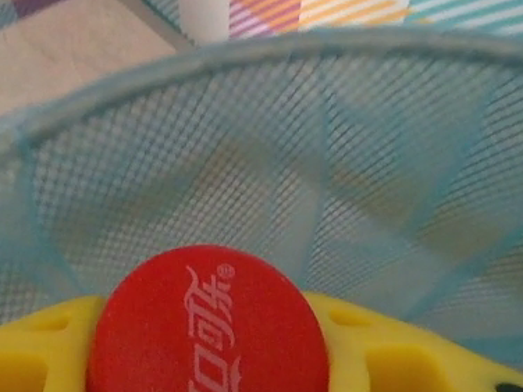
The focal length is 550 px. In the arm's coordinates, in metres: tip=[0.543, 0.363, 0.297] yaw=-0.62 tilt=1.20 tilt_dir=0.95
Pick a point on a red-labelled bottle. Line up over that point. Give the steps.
Red-labelled bottle: at (207, 356)
Going straight down, the gripper lands at: (199, 328)
Gap right in the picture ≈ 0.001 m
Gap up in the picture ≈ -0.014 m
Picture right, in the arm's axes = (cos(yaw), sin(yaw)) = (cos(-0.62), sin(-0.62)) = (0.814, -0.581)
Picture up, in the arm's axes = (-sin(yaw), cos(yaw)) = (0.581, 0.814)
Move = gap right × picture right + gap up × picture up = 0.001 × (0.814, -0.581) + (-0.014) × (0.581, 0.814) = (-0.007, -0.012) m
Target = tip + move = (0.543, 0.363) + (-0.007, -0.012) = (0.536, 0.351) m
Distance to move = √((-0.007)² + (-0.012)²) = 0.014 m
Lined up before moving (within 0.02 m)? 0.014 < 0.02, so yes
